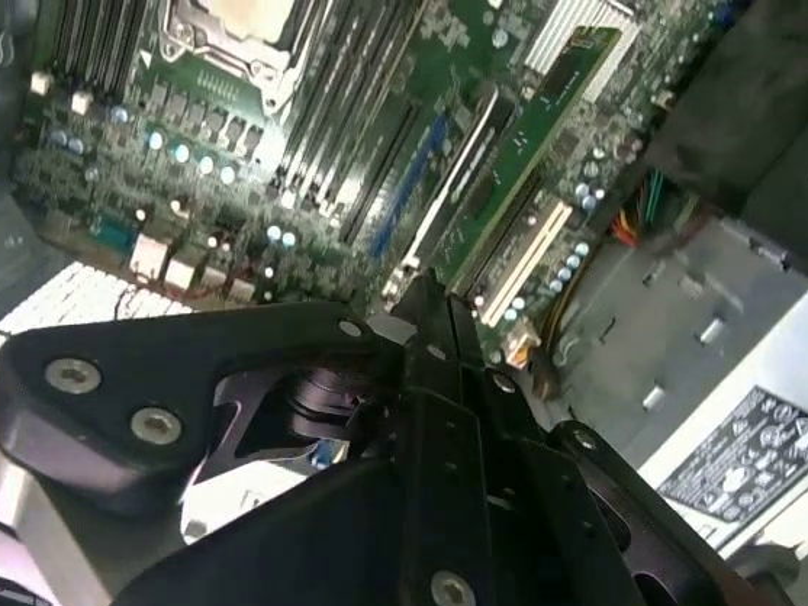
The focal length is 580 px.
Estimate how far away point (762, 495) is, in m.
0.257
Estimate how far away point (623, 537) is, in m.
0.106
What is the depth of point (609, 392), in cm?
29.1
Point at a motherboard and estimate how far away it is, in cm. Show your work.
Pixel: (227, 152)
Edge pixels: (15, 175), (621, 175)
Apparent span = 621 - 15 = 606 px
True span ≈ 34.7 cm
Depth = focal length · true span / apparent span = 580 · 34.7 / 606 = 33.2 cm
